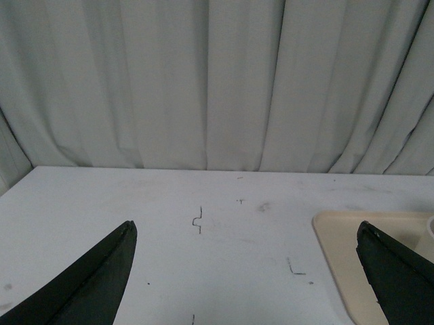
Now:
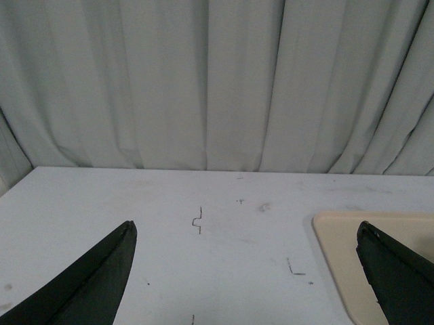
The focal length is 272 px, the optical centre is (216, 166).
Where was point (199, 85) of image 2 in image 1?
[199, 85]
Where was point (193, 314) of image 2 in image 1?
[193, 314]
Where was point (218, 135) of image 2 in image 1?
[218, 135]
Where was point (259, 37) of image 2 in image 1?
[259, 37]
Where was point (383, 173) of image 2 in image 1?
[383, 173]
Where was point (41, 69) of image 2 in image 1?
[40, 68]
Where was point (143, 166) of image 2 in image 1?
[143, 166]
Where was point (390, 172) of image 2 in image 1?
[391, 172]
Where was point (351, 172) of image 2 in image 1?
[351, 171]
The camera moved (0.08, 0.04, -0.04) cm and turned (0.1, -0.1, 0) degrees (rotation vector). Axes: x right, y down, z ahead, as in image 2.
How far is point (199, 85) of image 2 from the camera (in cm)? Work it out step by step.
In image 1: (199, 85)
Lens distortion: small
Without the rotation = (199, 85) rotated by (-0.1, 0.1, 0) degrees = (199, 86)
Disparity in y = 86 - 85 = 1 px, too small to triangulate
Depth by eye ≈ 49.0 cm
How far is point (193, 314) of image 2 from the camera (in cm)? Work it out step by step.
In image 1: (193, 314)
Lens distortion: small
Without the rotation = (193, 314) rotated by (-0.1, 0.1, 0) degrees = (193, 315)
Disparity in y = 315 - 314 = 1 px, too small to triangulate
Depth by eye ≈ 33.5 cm
